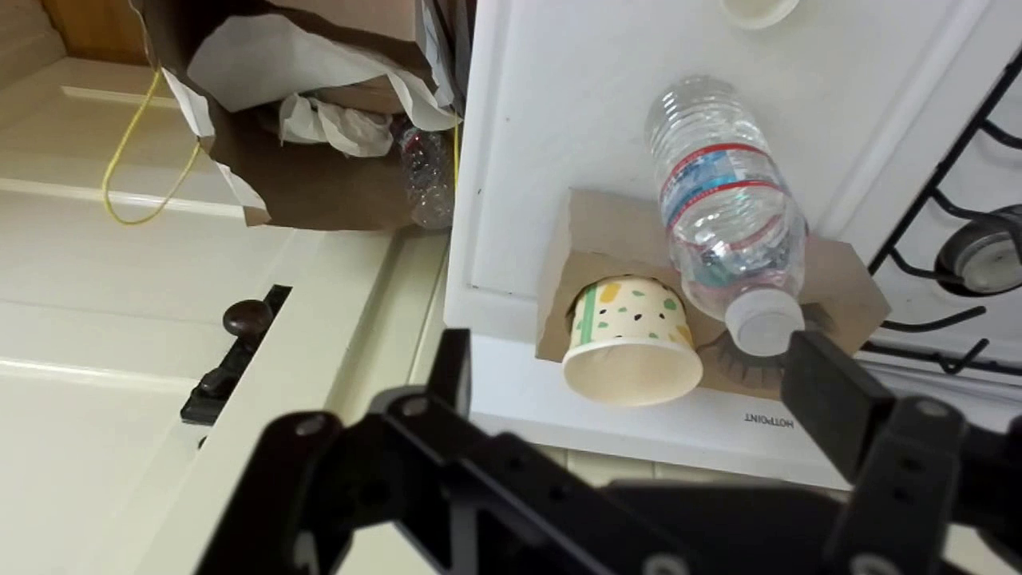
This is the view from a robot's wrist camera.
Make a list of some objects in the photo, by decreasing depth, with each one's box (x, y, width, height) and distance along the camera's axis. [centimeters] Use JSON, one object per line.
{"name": "white cabinet", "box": [0, 59, 323, 514], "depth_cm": 74.3}
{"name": "clear plastic water bottle", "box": [391, 117, 64, 112], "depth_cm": 65.3}
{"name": "brown paper bag", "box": [131, 0, 291, 230], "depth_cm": 65.2}
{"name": "white cabinet", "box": [122, 232, 324, 343], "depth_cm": 61.1}
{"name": "crumpled white paper", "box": [279, 94, 114, 63], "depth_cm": 58.2}
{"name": "crumpled white paper", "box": [188, 14, 269, 117], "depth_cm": 56.4}
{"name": "white stove", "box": [445, 0, 577, 488], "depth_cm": 37.3}
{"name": "patterned paper cup", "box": [563, 276, 140, 130], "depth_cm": 34.5}
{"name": "clear plastic water bottle", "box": [646, 76, 160, 280], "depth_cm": 25.1}
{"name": "white round lid", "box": [724, 288, 81, 69], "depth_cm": 23.1}

